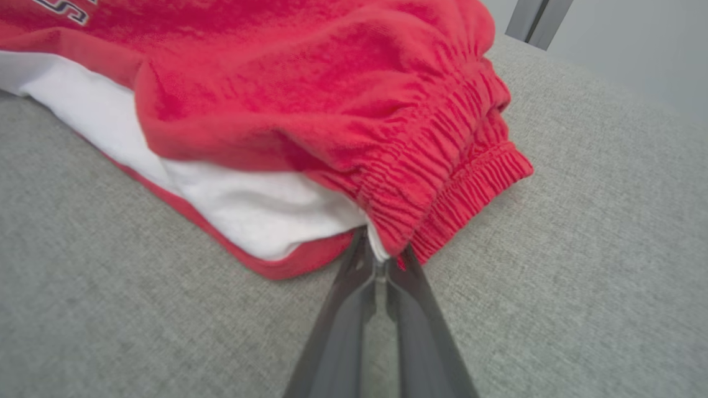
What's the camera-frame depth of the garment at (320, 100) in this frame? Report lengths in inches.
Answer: Estimated at 4.5 in.
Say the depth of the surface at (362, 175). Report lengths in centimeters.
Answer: Maybe 8.7 cm.
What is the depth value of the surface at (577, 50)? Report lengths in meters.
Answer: 0.468 m, roughly.
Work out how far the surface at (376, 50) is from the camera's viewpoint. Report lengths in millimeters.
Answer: Maybe 106 mm.
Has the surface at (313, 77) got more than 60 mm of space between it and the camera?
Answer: Yes.
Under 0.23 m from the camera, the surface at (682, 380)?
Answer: Yes.
